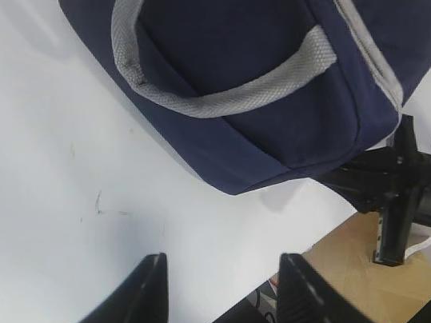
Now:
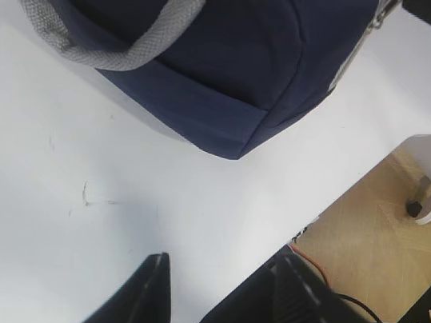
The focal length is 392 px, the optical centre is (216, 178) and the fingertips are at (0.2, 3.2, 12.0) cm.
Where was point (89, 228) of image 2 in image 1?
[99, 235]
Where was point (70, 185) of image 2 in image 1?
[85, 193]
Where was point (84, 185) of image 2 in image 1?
[98, 194]
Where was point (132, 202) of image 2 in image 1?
[141, 215]
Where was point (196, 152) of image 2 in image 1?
[200, 182]
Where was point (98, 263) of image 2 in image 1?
[103, 270]
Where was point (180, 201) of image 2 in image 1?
[183, 219]
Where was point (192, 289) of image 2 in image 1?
[188, 303]
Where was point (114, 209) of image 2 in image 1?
[124, 220]
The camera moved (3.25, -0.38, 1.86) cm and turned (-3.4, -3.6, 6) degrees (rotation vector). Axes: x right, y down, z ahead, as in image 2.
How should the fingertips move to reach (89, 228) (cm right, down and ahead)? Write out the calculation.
In image 1: (99, 235)
Lens distortion: small
Without the rotation = (99, 235) rotated by (3.4, 3.6, -6) degrees = (131, 221)
Shift in x = 131 - 89 = 42 px
Pixels from centre = 131 - 216 = -85 px
Depth = (focal length · move right - pixels from centre · move ahead) / shift = (392 · 3.25 - (-85) · 1.86) / 42 = (1274 - (-158.1)) / 42 = 1432.1 / 42 = 34.1 cm
Right of the camera = (x - centre x) · depth / focal length = (89 - 216) · 34.1 / 392 = -11.0 cm
Down from the camera = (y - centre y) · depth / focal length = (228 - 178) · 34.1 / 392 = 4.3 cm
From the fingertips = (right, down, depth) - fingertips = (-11.0, 4.3, 34.1) - (0.2, 3.2, 12.0) = (-11.2, 1.1, 22.1) cm
Between the fingers? no
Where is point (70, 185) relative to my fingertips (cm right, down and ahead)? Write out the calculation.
In image 1: (85, 193)
Lens distortion: small
Without the rotation = (85, 193) rotated by (3.4, 3.6, -6) degrees = (113, 182)
Shift in x = 113 - 70 = 43 px
Pixels from centre = 113 - 216 = -103 px
Depth = (focal length · move right - pixels from centre · move ahead) / shift = (392 · 3.25 - (-103) · 1.86) / 43 = (1274 - (-191.58)) / 43 = 1465.58 / 43 = 34.1 cm
Right of the camera = (x - centre x) · depth / focal length = (70 - 216) · 34.1 / 392 = -12.7 cm
Down from the camera = (y - centre y) · depth / focal length = (185 - 178) · 34.1 / 392 = 0.6 cm
From the fingertips = (right, down, depth) - fingertips = (-12.7, 0.6, 34.1) - (0.2, 3.2, 12.0) = (-12.9, -2.6, 22.1) cm
Between the fingers? no
